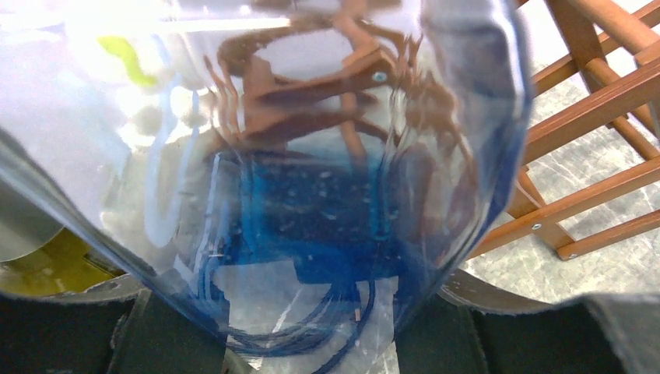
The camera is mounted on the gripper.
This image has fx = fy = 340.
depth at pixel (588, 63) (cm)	29
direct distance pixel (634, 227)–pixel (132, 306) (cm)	40
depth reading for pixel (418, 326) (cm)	9
